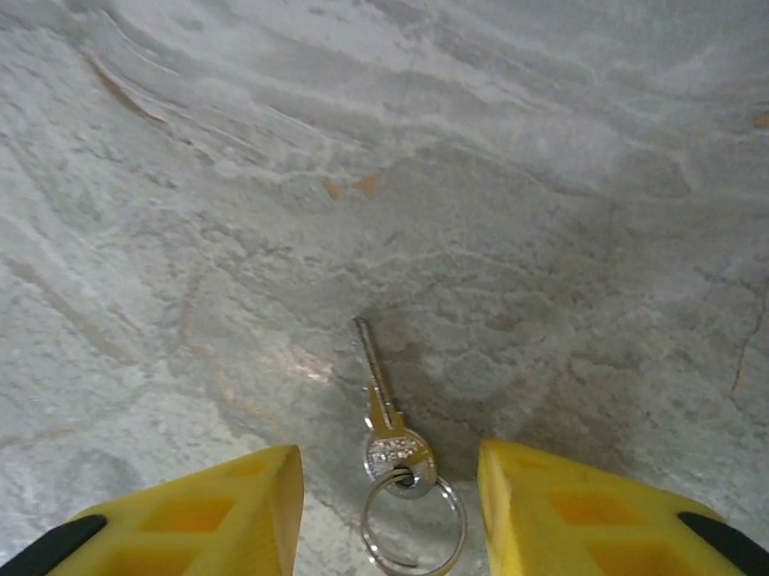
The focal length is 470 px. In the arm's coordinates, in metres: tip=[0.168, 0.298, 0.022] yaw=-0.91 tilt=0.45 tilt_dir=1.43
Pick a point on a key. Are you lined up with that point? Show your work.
Key: pixel (380, 402)
Spot straight below the gripper: (399, 454)
Offset right in the picture ≈ -0.005 m
Offset up in the picture ≈ 0.010 m
Picture right, in the arm's axes = (cos(yaw), sin(yaw)) = (cos(-0.91), sin(-0.91)) = (0.614, -0.790)
Picture up, in the arm's axes = (-sin(yaw), cos(yaw)) = (0.790, 0.614)
Move = offset right · picture right + offset up · picture up = -0.005 · (0.614, -0.790) + 0.010 · (0.790, 0.614) = (0.005, 0.010) m
Goal = tip + move = (0.168, 0.298) + (0.005, 0.010) = (0.173, 0.308) m
Distance to move = √(0.005² + 0.010²) = 0.011 m
Lined up (within 0.02 m)? 0.011 < 0.02, so yes
